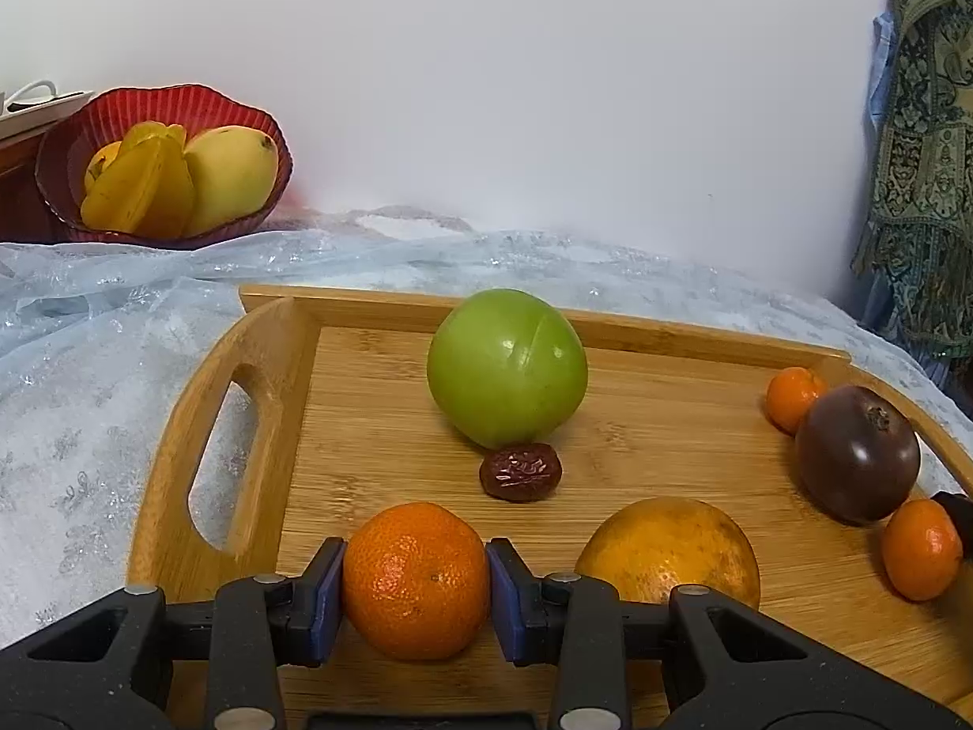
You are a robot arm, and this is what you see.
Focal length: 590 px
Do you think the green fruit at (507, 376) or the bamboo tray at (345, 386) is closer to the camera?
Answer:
the green fruit
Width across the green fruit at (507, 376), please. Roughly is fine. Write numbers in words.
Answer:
six centimetres
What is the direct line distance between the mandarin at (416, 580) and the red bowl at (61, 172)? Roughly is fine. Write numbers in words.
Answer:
forty-five centimetres
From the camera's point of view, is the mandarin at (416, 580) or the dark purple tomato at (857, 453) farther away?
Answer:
the dark purple tomato
